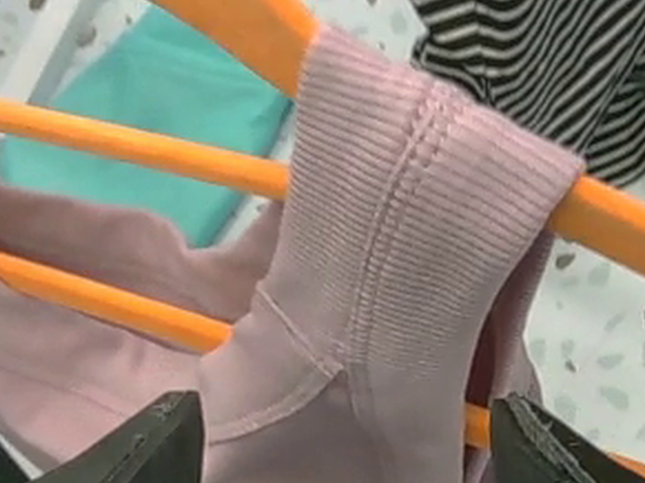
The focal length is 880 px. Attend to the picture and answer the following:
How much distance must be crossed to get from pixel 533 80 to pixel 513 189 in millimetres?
283

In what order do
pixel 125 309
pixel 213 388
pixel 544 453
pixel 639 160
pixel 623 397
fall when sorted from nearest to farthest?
pixel 544 453
pixel 213 388
pixel 125 309
pixel 623 397
pixel 639 160

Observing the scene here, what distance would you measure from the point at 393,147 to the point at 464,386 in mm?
51

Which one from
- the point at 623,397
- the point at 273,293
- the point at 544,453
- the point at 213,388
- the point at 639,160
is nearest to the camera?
the point at 544,453

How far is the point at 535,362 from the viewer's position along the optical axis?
1.551ft

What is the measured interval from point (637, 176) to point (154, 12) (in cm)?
35.6

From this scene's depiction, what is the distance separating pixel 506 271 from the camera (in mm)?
143

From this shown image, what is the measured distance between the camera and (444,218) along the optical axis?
0.460ft

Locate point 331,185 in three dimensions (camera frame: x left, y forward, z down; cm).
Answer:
(-0.2, 14.7, -0.9)

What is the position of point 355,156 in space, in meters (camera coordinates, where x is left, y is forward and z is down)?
(-0.005, 0.142, -0.014)

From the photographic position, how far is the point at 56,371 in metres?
0.25

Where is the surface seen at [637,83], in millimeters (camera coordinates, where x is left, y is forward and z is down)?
(-185, 512, -93)

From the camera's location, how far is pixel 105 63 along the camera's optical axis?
635mm

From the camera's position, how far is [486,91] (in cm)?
41.5

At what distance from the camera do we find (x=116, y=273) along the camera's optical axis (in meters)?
0.25

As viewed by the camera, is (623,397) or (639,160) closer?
(623,397)

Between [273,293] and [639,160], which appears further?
[639,160]

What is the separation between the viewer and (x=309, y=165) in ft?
0.48

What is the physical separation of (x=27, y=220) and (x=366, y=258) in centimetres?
13.4

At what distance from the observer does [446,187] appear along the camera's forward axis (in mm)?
138

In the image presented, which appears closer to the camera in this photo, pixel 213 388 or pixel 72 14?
pixel 213 388

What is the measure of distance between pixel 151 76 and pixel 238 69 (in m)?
0.07

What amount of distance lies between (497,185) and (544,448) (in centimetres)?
4.4
